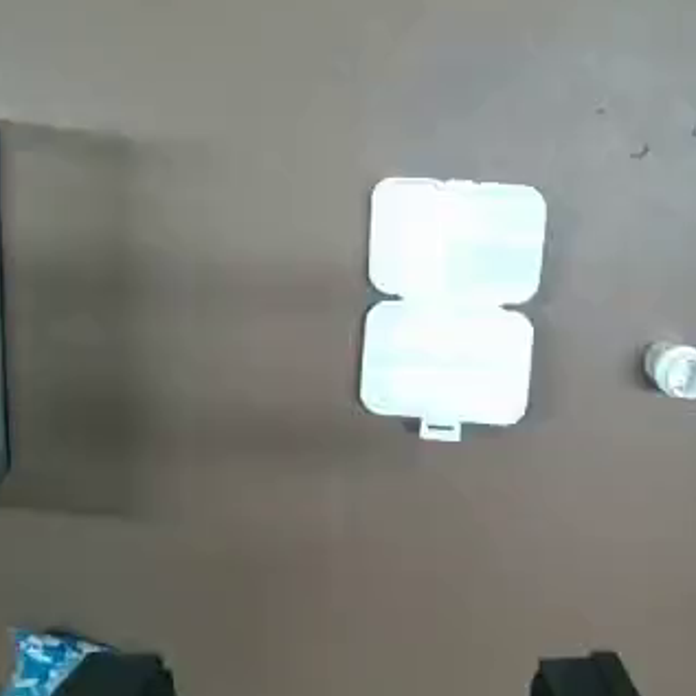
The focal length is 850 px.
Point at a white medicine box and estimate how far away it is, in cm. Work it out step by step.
Pixel: (453, 244)
Edge pixels: (443, 440), (460, 182)
Apparent size = sqrt((460 - 443)^2 + (440 - 182)^2) = 259 px
Actual size: about 16.4 cm
Distance from the camera = focal length * actual size / apparent size = 850 * 16.4 / 259 = 53.8 cm
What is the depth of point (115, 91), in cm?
54.9
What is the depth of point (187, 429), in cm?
59.9
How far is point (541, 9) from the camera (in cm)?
52.3
